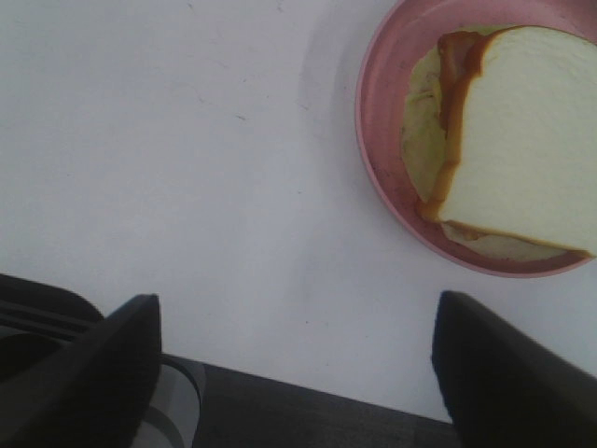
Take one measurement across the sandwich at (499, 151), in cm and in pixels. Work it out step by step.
Real size ≈ 14.8 cm
Endpoints: (499, 26), (499, 258)
Size in the image = 258 − 26 = 232 px
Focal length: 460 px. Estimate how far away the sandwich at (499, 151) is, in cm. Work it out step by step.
Depth = focal length × real size ÷ size in the image = 460 × 14.8 ÷ 232 = 29.3 cm
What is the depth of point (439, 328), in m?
0.119
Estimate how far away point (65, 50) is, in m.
0.311
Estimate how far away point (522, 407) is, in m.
0.081
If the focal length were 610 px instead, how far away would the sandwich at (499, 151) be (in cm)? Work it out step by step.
Depth = focal length × real size ÷ size in the image = 610 × 14.8 ÷ 232 = 38.9 cm
